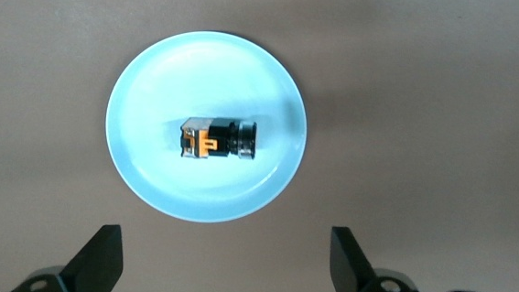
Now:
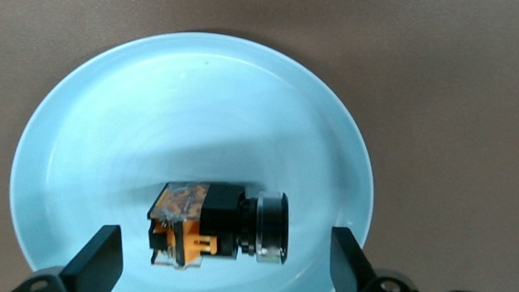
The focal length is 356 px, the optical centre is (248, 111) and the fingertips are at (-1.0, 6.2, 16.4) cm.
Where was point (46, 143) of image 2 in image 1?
[124, 92]
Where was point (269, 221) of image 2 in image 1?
[245, 135]
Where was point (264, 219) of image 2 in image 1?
[242, 134]
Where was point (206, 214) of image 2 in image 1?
[212, 129]
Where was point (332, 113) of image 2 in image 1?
[286, 84]
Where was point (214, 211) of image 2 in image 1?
[216, 127]
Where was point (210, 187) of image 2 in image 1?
[214, 119]
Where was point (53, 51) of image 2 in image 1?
[131, 40]
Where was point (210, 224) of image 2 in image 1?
[214, 134]
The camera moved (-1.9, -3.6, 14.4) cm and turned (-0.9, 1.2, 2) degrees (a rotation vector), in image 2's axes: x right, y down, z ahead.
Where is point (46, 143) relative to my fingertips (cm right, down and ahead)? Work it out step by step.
In image 1: (124, 92)
Lens distortion: small
With the camera's turn undone = (124, 92) rotated by (0.9, -1.2, -2) degrees = (115, 91)
Parallax in x = 115 - 46 = 69 px
Pixels from centre = 115 - 248 = -133 px
Depth = (focal length * move right - pixels from centre * move ahead) / parallax = (356 * (-1.9) - (-133) * 14.4) / 69 = (-676.4 - (-1915.2)) / 69 = 1238.8 / 69 = 18.0 cm
Right of the camera = (x - centre x) * depth / focal length = (46 - 248) * 18.0 / 356 = -10.2 cm
Down from the camera = (y - centre y) * depth / focal length = (143 - 111) * 18.0 / 356 = 1.6 cm
Offset = (right, down, depth) - fingertips = (-10.2, 1.6, 18.0) - (-1.0, 6.2, 16.4) = (-9.2, -4.6, 1.6) cm
Between the fingers? no
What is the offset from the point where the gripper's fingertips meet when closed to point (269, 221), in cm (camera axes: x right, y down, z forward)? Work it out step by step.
In image 1: (245, 135)
Lens distortion: small
With the camera's turn undone = (245, 135) rotated by (0.9, -1.2, -2) degrees = (238, 130)
Parallax in y = 130 - 221 = -91 px
Pixels from centre = 130 - 111 = 19 px
Depth = (focal length * move down - pixels from centre * move ahead) / parallax = (356 * (-3.6) - 19 * 14.4) / (-91) = (-1281.6 - 273.6) / (-91) = -1555.2 / (-91) = 17.1 cm
Right of the camera = (x - centre x) * depth / focal length = (269 - 248) * 17.1 / 356 = 1.0 cm
Down from the camera = (y - centre y) * depth / focal length = (221 - 111) * 17.1 / 356 = 5.3 cm
Offset = (right, down, depth) - fingertips = (1.0, 5.3, 17.1) - (-1.0, 6.2, 16.4) = (2.0, -0.9, 0.7) cm
Between the fingers? maybe
